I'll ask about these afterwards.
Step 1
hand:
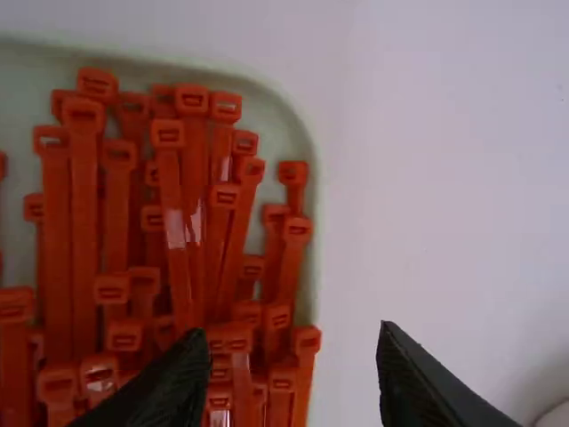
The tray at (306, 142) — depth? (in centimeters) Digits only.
12

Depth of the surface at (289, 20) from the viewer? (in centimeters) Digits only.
12

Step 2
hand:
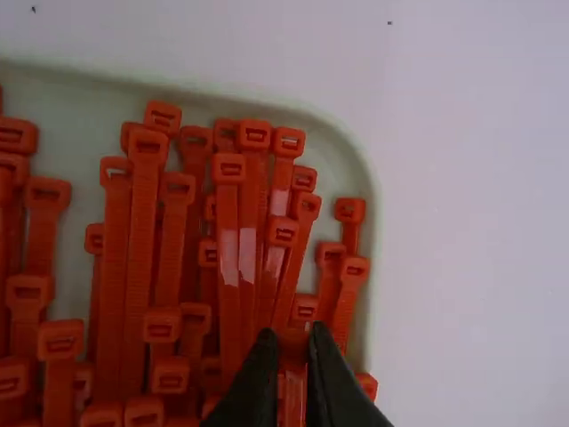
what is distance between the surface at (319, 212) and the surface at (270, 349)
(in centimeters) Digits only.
5

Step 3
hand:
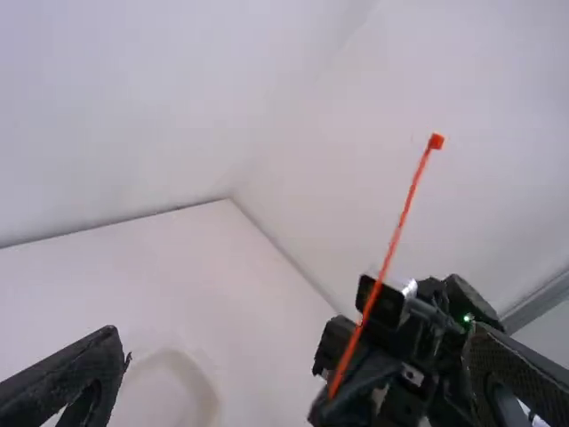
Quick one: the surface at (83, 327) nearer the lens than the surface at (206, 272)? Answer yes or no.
yes

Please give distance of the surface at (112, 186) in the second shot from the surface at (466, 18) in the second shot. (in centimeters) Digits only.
15

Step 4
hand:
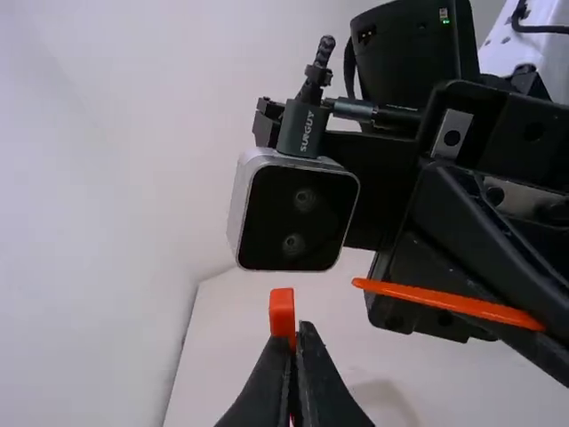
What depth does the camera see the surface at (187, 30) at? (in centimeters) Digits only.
78

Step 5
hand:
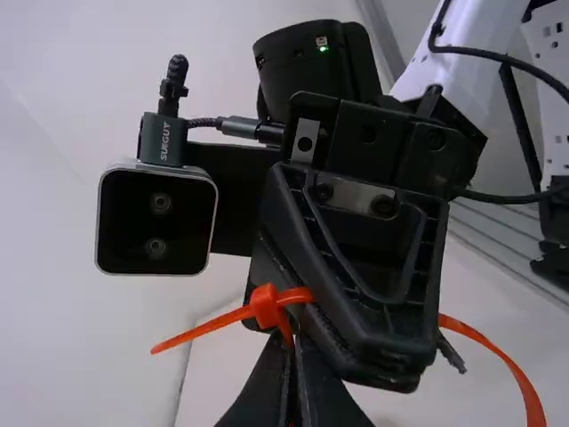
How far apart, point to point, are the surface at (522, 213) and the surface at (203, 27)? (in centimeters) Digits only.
76

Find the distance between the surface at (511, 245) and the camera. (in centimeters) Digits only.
58

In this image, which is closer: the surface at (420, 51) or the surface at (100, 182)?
surface at (100, 182)

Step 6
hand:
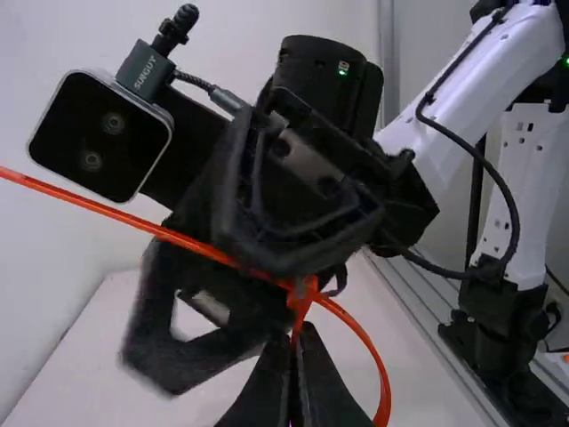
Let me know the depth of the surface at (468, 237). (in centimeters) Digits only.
68

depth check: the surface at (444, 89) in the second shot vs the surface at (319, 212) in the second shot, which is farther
surface at (444, 89) in the second shot

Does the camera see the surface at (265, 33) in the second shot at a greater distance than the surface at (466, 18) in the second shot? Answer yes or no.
no

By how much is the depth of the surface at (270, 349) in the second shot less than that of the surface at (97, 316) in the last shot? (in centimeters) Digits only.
66

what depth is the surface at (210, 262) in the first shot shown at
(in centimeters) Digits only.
11

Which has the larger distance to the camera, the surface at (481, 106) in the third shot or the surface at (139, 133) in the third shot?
surface at (481, 106) in the third shot

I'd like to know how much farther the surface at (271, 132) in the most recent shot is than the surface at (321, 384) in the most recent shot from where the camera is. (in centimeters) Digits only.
8

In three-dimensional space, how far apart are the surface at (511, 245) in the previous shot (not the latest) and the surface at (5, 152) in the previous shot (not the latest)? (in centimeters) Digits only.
96

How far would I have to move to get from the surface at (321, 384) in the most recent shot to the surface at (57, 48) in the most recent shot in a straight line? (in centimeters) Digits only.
93

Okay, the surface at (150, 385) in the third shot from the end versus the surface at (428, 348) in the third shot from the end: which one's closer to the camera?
surface at (428, 348) in the third shot from the end

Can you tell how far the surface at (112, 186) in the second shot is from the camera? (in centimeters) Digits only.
9

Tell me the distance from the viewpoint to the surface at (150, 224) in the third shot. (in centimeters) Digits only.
77

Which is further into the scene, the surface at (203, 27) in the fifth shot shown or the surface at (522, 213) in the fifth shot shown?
surface at (203, 27) in the fifth shot shown

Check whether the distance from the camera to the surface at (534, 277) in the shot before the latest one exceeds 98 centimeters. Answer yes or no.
no

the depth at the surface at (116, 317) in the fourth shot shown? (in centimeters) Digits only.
62

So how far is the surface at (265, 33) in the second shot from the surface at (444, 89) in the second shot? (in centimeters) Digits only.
7

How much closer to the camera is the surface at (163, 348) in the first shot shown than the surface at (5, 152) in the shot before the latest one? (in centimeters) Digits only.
58

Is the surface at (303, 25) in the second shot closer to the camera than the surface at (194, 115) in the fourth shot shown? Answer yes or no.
yes

